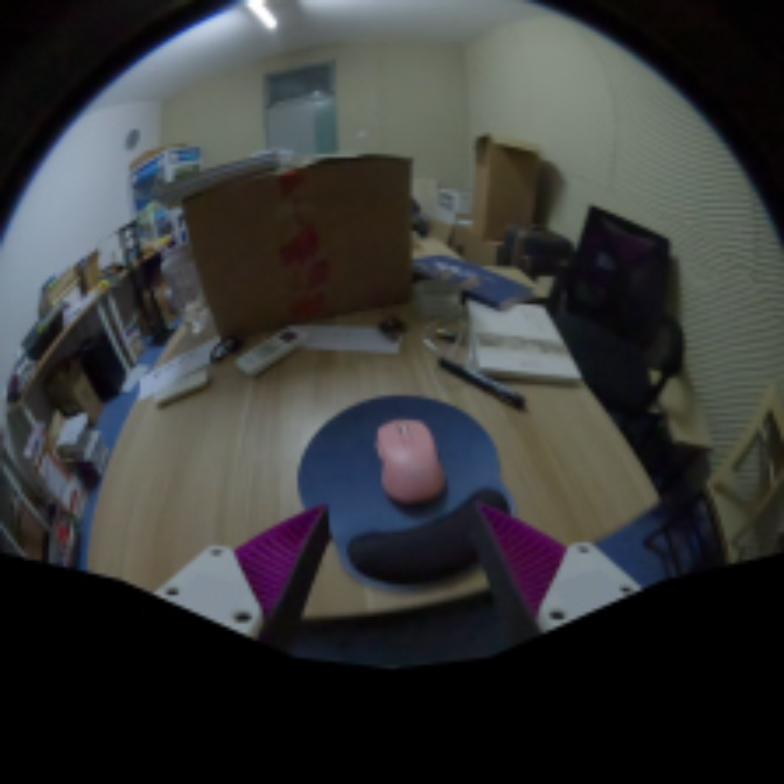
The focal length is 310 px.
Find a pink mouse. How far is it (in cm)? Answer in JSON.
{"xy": [411, 470], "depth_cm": 29.1}
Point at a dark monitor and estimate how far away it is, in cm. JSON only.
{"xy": [617, 274], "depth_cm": 99.1}
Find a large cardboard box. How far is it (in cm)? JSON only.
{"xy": [330, 236], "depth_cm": 48.8}
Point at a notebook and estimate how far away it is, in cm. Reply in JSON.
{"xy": [519, 341], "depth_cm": 49.6}
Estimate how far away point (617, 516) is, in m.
0.259
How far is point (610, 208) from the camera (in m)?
1.153
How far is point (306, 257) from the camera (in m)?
0.500
